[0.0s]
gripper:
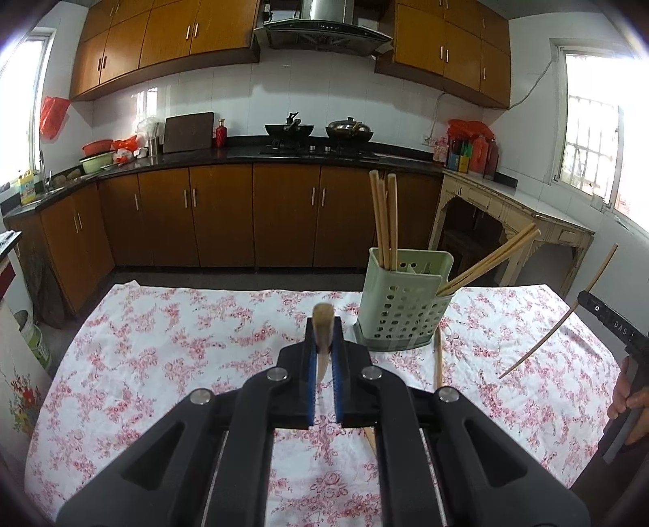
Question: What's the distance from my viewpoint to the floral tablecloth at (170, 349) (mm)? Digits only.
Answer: 307

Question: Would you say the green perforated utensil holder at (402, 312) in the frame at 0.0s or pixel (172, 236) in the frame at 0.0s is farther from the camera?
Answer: pixel (172, 236) in the frame at 0.0s

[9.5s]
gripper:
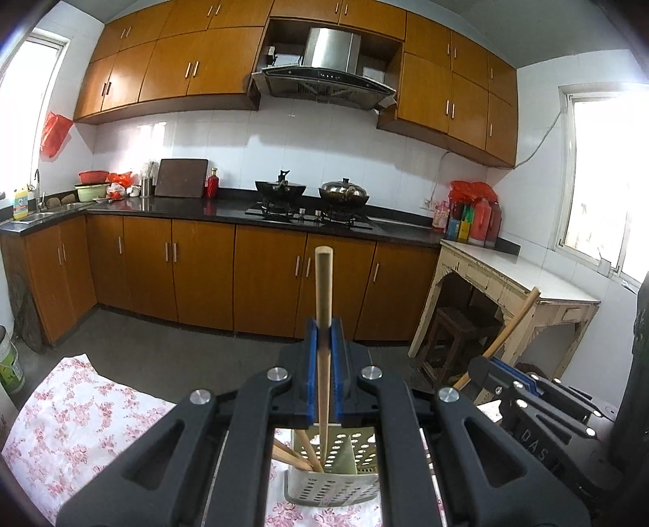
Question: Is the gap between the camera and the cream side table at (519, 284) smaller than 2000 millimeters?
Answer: yes

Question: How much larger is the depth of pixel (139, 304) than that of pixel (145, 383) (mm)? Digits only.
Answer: 397

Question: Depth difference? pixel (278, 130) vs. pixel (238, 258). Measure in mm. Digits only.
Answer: 296

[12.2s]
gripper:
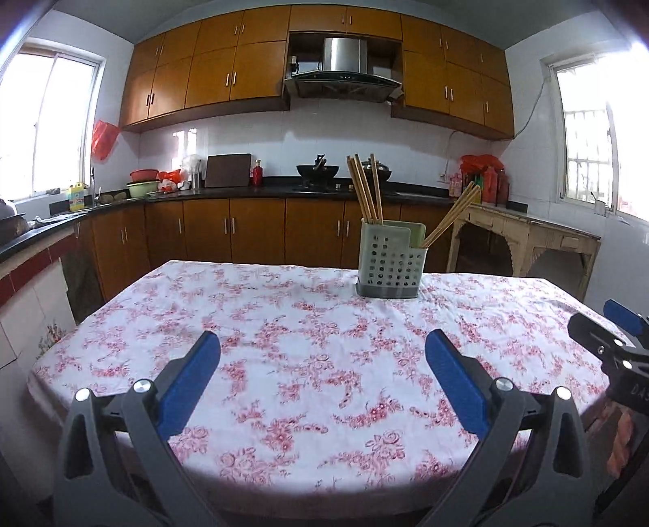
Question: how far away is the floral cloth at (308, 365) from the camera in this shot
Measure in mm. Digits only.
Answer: 290

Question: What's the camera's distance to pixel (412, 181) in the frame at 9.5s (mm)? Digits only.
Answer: 1788

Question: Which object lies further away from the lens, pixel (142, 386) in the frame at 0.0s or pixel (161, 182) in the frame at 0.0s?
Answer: pixel (161, 182) in the frame at 0.0s

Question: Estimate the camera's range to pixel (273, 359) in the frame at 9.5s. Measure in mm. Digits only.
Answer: 1343

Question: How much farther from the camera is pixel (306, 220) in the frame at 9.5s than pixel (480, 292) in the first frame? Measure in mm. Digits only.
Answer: 828

